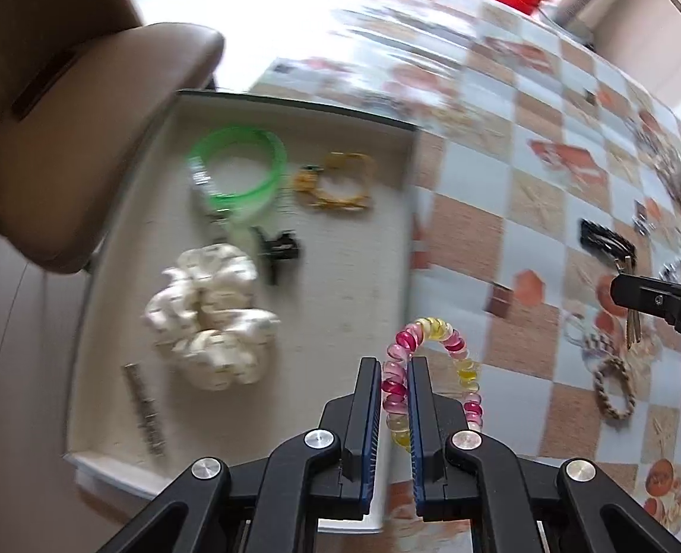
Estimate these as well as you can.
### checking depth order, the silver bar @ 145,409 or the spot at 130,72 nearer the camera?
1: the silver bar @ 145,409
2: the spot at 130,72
1

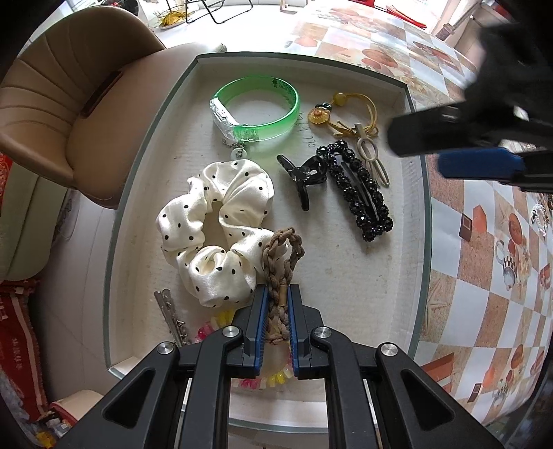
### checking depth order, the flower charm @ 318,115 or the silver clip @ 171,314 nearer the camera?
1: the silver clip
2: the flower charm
1

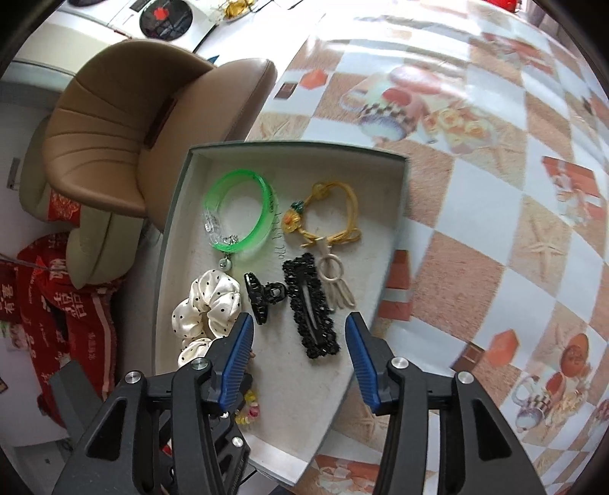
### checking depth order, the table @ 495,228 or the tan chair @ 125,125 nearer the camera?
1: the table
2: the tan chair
1

